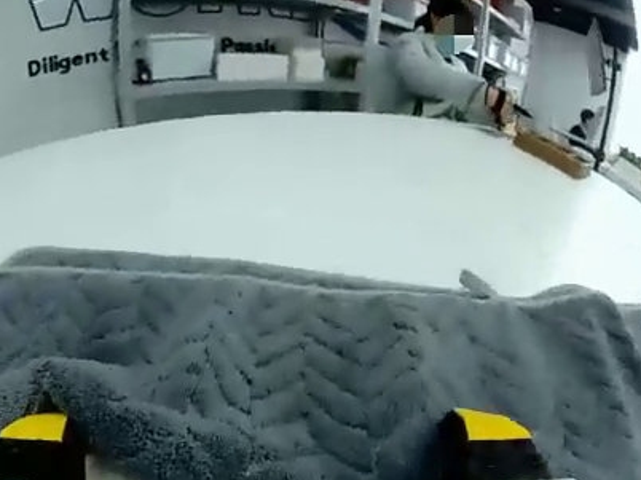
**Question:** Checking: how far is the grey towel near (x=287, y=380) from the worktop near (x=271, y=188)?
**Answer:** 0.243 metres

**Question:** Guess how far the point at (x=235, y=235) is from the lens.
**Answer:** 0.249 metres

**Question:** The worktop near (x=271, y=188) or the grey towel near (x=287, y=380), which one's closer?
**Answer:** the grey towel

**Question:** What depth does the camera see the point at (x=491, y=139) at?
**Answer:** 0.935 metres

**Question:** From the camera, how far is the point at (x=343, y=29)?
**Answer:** 2.426 metres

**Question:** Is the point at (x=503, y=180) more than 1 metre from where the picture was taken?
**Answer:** no

